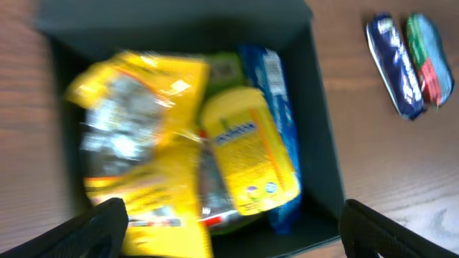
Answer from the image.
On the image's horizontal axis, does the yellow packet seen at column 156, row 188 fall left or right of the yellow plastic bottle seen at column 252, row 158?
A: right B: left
B
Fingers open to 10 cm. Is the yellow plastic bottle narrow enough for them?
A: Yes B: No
A
